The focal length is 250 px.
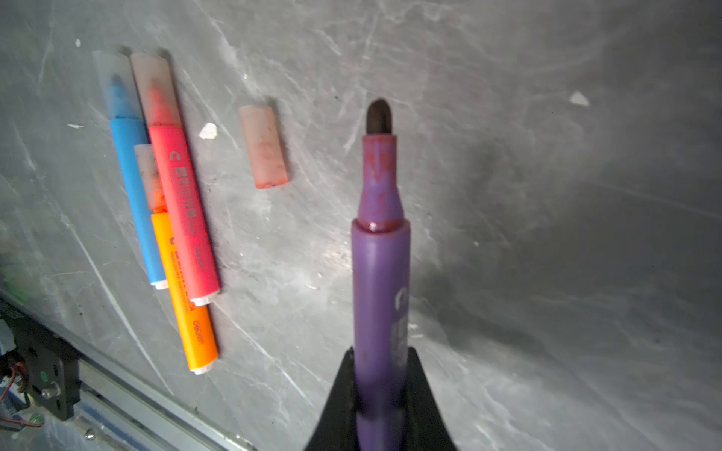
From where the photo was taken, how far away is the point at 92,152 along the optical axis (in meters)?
0.178

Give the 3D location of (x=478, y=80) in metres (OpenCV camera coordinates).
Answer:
(0.040, -0.050, 0.099)

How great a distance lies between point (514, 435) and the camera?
11.7 cm

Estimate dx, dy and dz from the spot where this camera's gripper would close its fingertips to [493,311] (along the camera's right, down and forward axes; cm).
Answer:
(5.2, -1.2, 1.7)

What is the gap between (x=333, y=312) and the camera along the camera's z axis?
137 mm

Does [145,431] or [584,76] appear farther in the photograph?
[145,431]

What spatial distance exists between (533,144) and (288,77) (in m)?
0.113

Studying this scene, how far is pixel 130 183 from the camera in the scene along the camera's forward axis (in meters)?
0.150

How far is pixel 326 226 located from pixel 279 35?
8.9 cm

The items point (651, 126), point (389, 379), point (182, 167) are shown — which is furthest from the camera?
point (182, 167)

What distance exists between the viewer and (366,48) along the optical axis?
11.0cm

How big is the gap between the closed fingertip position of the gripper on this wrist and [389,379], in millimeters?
32

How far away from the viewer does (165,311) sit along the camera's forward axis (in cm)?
18.1

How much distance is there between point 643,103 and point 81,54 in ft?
0.996

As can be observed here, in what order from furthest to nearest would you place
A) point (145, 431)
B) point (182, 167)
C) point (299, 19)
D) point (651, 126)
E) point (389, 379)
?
point (145, 431)
point (182, 167)
point (299, 19)
point (651, 126)
point (389, 379)

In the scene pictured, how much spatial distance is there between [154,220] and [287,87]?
0.109 m

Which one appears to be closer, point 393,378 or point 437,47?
point 393,378

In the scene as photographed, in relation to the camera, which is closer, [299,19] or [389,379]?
[389,379]

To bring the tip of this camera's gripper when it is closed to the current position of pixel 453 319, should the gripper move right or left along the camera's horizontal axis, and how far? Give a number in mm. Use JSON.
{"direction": "right", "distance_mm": 36}

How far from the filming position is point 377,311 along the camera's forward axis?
0.061m

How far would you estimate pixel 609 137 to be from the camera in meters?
0.090

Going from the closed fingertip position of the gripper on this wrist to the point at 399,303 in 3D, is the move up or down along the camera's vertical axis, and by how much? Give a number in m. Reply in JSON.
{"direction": "up", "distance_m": 0.031}

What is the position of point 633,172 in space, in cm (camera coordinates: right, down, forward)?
(9.1, -1.5, 8.9)

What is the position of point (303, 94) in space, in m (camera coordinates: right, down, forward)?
(-0.036, -0.056, 0.122)

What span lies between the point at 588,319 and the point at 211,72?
8.29 inches

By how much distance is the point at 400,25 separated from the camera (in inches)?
4.10

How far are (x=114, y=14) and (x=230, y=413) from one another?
0.821 ft
